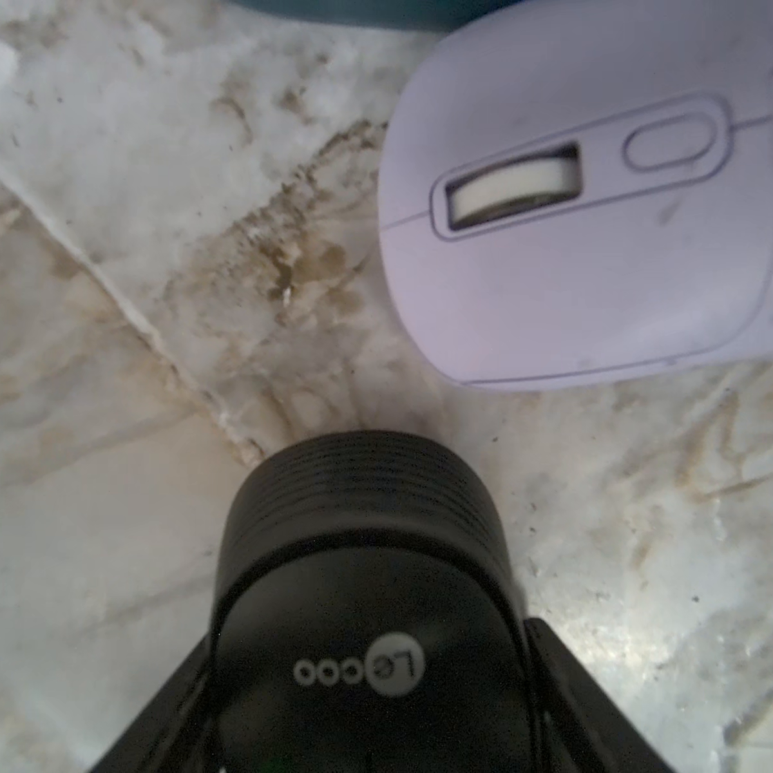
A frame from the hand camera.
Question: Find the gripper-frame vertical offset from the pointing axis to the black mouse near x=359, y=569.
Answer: up by 3.5cm

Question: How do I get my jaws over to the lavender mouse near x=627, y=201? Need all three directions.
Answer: right by 3.5cm / up by 8.4cm / forward by 0.2cm

